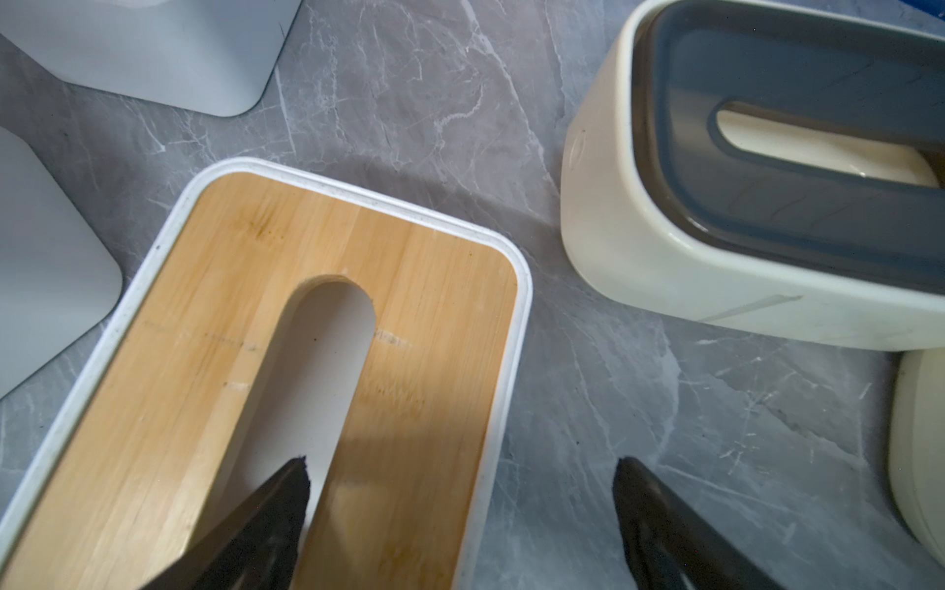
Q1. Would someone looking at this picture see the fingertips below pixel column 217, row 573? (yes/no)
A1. No.

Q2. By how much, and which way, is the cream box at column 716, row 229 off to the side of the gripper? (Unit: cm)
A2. Right: 9 cm.

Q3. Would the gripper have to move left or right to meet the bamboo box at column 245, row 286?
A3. Left.

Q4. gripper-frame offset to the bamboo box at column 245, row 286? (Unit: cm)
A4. Left: 7 cm, up: 4 cm, forward: 4 cm.

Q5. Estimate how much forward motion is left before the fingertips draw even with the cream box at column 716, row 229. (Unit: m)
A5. 0.05 m.

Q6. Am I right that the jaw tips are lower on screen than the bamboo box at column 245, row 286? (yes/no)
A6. Yes.

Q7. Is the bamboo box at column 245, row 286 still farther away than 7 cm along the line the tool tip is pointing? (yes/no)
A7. No.

